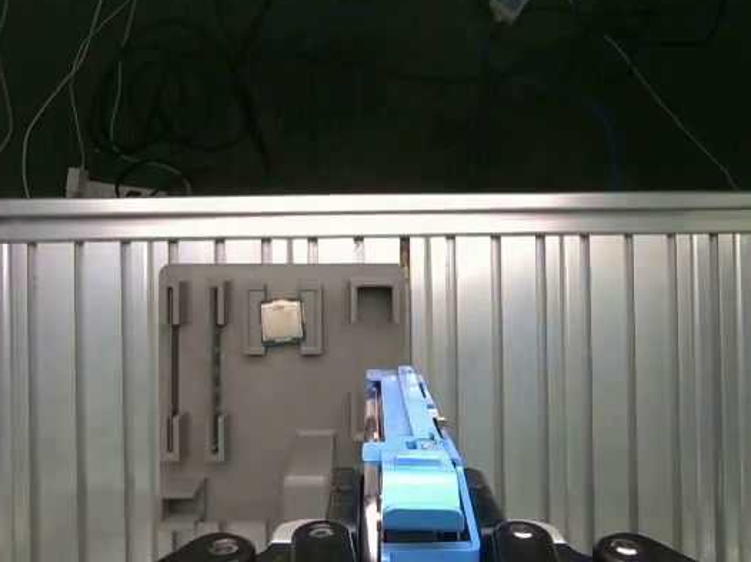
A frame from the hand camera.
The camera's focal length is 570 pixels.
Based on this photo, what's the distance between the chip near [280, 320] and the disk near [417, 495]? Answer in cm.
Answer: 35.6
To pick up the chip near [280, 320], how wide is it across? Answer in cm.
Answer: 3.5
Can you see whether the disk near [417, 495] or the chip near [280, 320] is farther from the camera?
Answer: chip
